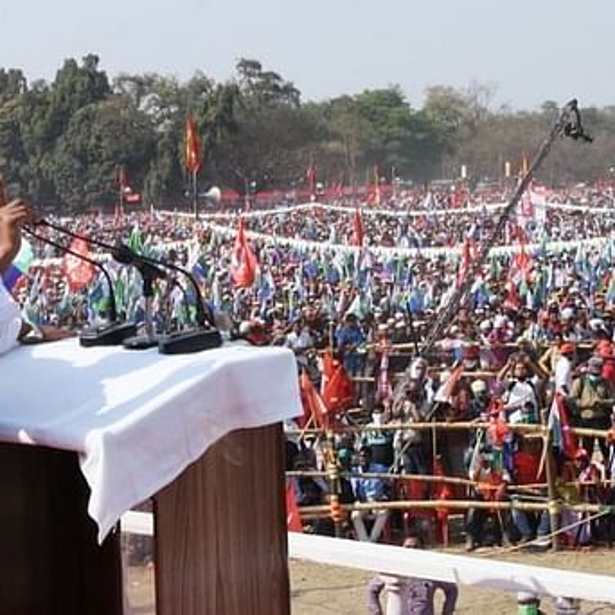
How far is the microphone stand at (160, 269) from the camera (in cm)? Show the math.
Opposite edges: (122, 242), (173, 354)
Physical size ≈ 23.0 cm
Size in the image = √((173 - 122)² + (354 - 242)²) = 123 px
Focal length ≈ 1380 px
Depth = focal length · physical size / size in the image = 1380 · 23.0 / 123 = 258.0 cm
